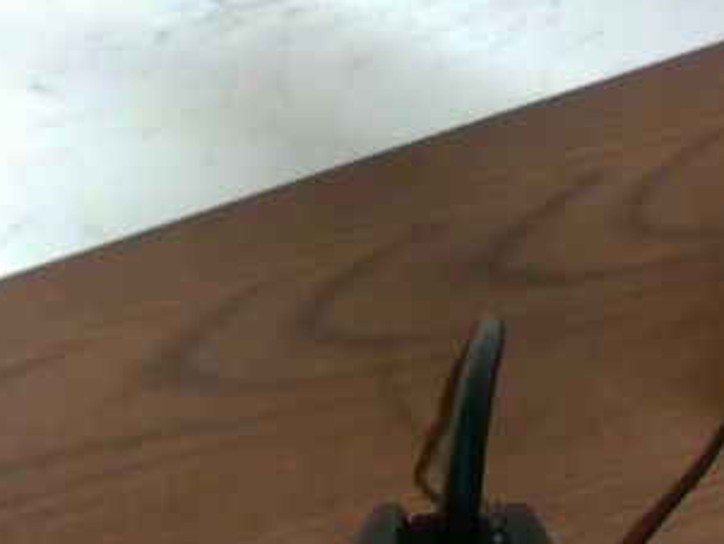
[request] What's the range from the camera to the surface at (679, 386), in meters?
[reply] 0.402 m.
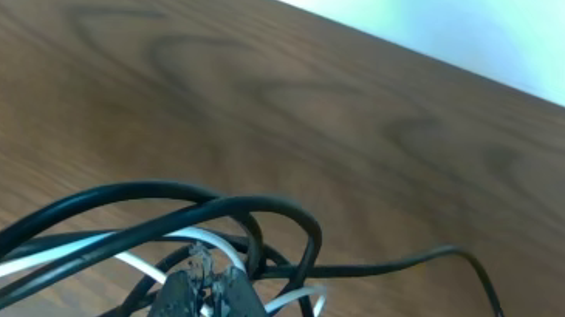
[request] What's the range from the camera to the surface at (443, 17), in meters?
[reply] 0.473 m.
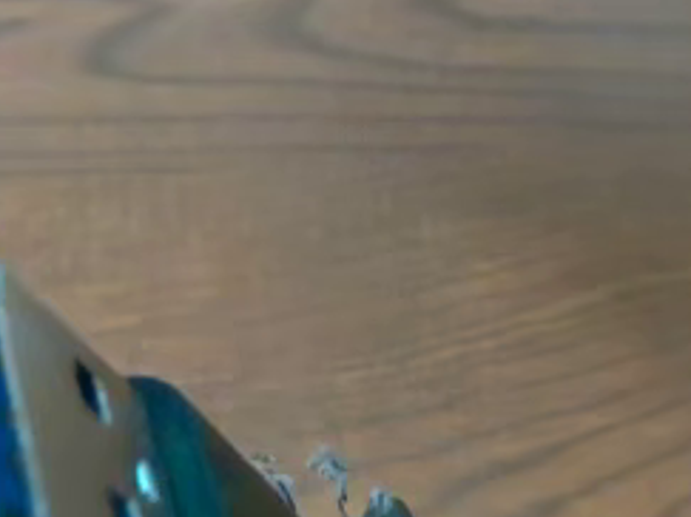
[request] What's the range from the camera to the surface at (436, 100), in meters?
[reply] 0.444 m.
